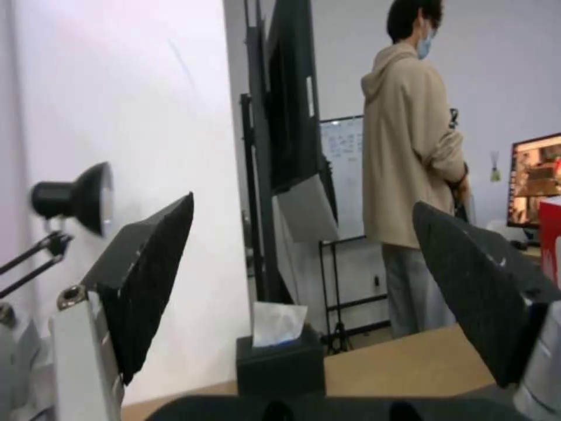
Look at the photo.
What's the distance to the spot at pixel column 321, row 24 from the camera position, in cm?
That's 317.4 centimetres.
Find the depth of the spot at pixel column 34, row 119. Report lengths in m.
0.721 metres.
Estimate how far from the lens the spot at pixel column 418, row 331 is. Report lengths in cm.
Looks like 138.7 centimetres.
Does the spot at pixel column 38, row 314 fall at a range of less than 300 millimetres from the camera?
No.
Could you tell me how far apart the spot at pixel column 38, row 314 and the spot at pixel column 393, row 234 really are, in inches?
51.1 inches
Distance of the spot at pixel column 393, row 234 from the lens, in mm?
The spot at pixel column 393, row 234 sits about 1322 millimetres away.
